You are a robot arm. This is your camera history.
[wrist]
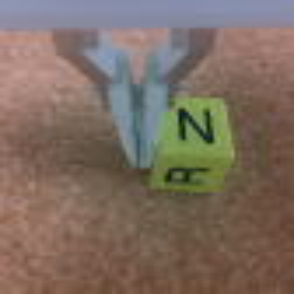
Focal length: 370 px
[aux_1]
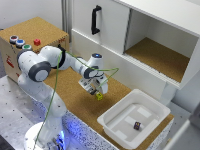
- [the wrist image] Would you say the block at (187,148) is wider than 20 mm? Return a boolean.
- True
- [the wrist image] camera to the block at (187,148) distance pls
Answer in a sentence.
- From where the picture was taken, the block at (187,148) is about 176 mm away.
